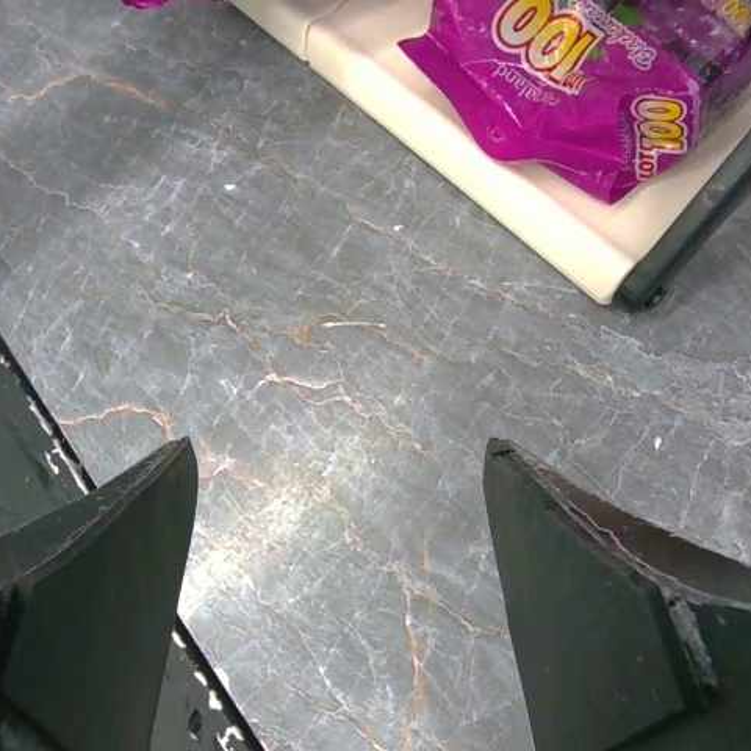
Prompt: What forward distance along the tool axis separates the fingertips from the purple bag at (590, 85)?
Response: 206 mm.

